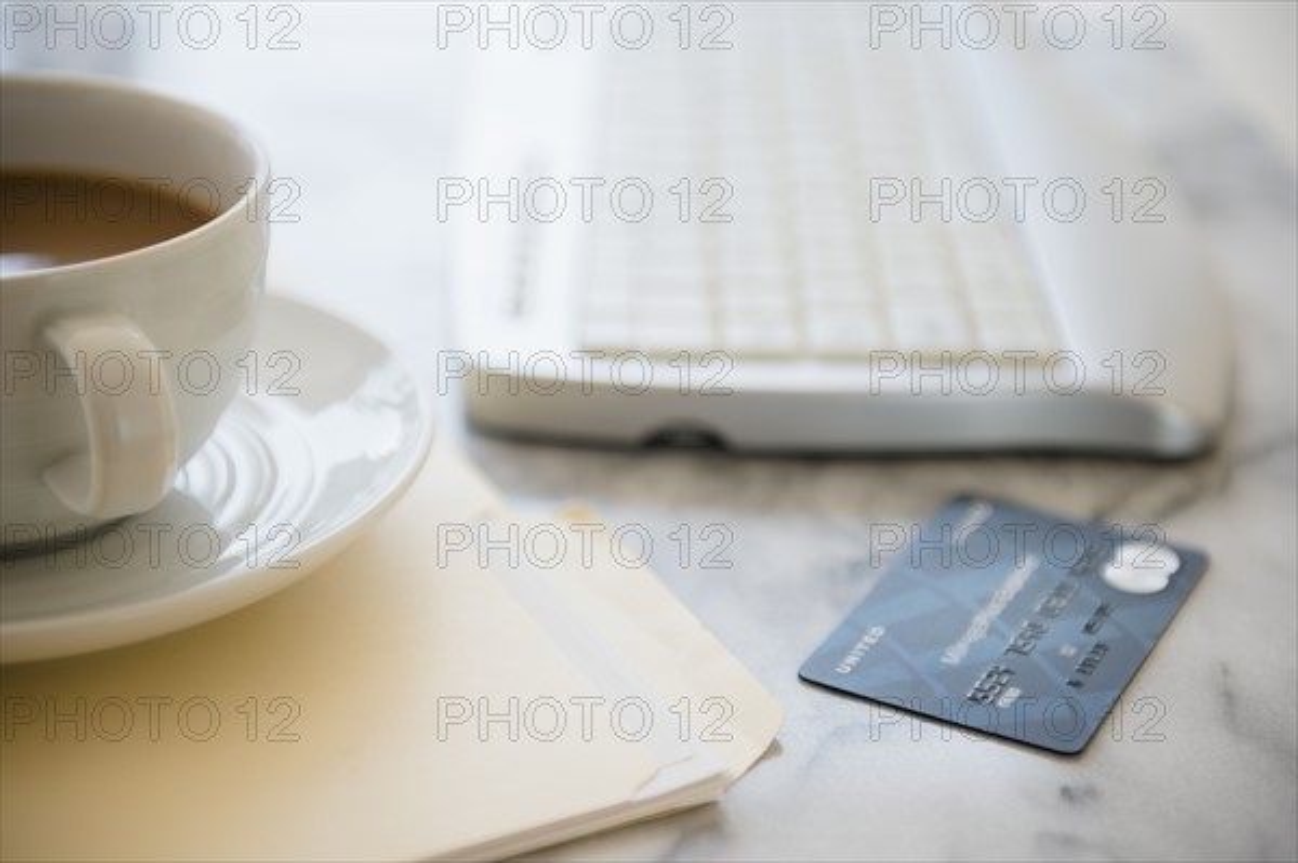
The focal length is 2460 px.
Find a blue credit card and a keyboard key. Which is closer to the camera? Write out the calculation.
Blue credit card: pixel (1011, 623), depth: about 49.8 cm
Keyboard key: pixel (931, 327), depth: about 56.6 cm
Comparison: 49.8 < 56.6
Closer to the camera: blue credit card
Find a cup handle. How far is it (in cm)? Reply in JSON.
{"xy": [115, 420], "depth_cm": 44.0}
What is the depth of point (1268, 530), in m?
0.535
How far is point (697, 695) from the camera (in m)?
0.472
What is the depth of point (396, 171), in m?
0.686
